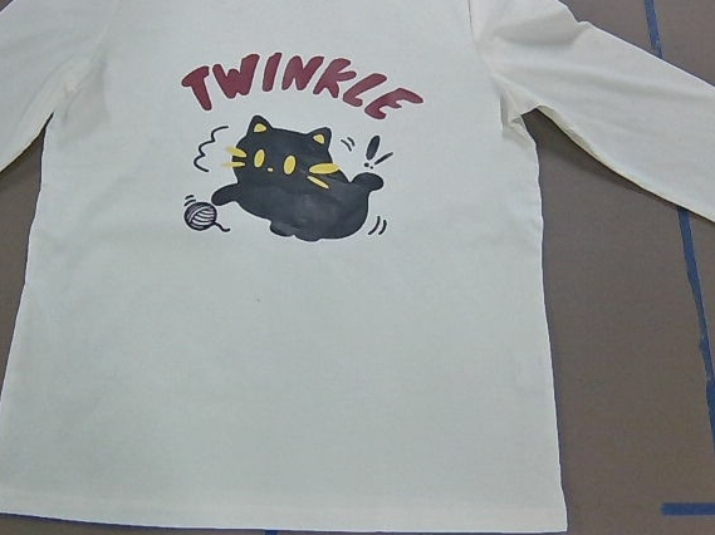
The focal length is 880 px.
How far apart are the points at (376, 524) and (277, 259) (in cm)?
25.1
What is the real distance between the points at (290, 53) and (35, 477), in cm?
47.7
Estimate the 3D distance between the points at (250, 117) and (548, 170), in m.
0.30
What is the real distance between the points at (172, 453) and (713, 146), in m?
0.61
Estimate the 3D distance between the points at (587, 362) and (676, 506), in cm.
14.0
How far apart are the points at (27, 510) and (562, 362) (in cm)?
49.2
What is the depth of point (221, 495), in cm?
75.9
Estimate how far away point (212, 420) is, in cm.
78.5
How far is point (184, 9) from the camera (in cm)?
93.0
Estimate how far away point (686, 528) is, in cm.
75.9
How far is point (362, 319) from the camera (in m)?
0.82
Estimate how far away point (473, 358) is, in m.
0.80
